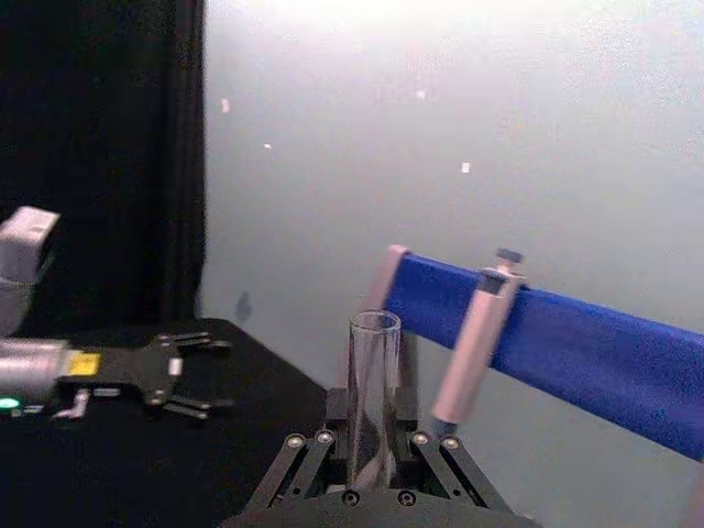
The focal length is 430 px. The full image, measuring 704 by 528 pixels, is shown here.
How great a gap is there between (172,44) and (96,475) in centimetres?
85.1

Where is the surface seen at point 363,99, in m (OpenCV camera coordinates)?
(0.020, -0.230, 0.602)

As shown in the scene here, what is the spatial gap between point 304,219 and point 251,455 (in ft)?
1.220

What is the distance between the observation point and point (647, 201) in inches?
14.03

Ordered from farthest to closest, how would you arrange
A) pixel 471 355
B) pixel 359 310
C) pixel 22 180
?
pixel 22 180 > pixel 359 310 > pixel 471 355

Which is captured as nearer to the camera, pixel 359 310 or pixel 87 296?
pixel 359 310

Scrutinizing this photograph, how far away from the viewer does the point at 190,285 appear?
3.380ft

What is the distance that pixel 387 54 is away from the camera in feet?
1.850

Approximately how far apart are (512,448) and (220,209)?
74.9 cm

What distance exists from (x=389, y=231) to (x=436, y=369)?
18.7cm

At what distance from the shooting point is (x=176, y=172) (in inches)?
37.79

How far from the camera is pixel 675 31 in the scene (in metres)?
0.337

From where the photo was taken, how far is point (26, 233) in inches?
11.47

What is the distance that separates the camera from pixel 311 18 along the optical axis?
68.0cm

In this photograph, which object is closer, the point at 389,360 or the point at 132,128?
the point at 389,360

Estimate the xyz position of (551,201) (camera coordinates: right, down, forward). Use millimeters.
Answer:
(195, -60, 416)

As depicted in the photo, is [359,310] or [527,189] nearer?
[527,189]

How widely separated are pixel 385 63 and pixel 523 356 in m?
0.425

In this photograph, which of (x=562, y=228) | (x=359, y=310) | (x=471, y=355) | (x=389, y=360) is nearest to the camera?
(x=389, y=360)

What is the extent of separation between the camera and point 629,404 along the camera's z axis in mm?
263

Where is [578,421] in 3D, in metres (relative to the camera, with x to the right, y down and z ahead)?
(0.216, 0.149, 0.407)

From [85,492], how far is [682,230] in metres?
0.595

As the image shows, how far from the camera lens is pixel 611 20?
36.9 centimetres
